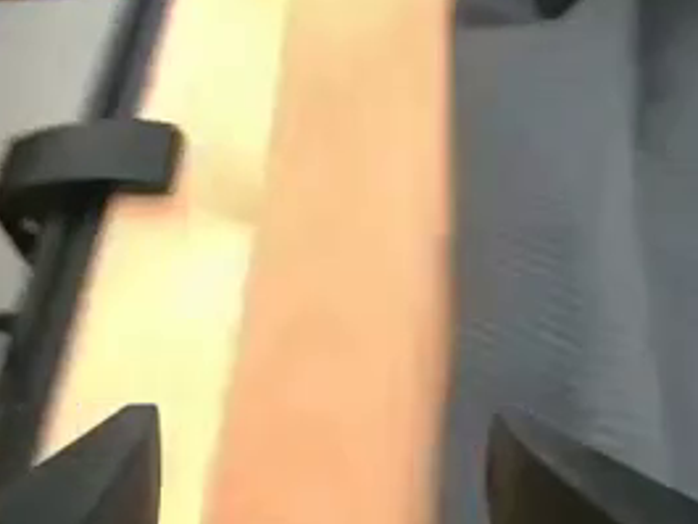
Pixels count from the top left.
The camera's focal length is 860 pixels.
### Let me check the distance from point <130, 169> to point <56, 64>. Give it in inches.
57.4

### Checking: how far is point <185, 188> from point <428, 27>, in inches?
3.9

### Estimate the real-world distance between point <525, 6> and point <512, 38>. Give it in inches.
0.4

